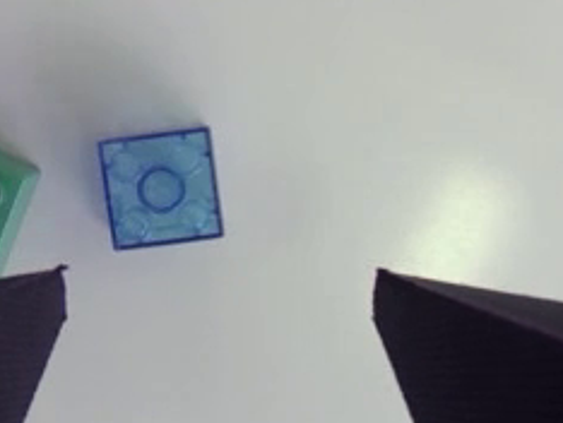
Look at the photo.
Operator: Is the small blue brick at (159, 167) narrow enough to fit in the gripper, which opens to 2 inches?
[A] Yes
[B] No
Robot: [A] Yes
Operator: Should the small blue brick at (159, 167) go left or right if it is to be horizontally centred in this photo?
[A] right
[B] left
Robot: [A] right
